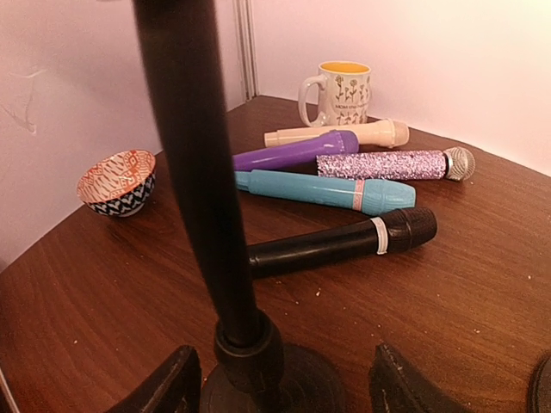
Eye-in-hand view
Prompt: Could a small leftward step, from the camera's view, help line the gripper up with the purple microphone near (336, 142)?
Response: no

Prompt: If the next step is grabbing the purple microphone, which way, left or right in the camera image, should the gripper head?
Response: right

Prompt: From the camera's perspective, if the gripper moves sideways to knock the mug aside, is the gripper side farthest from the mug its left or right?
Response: left

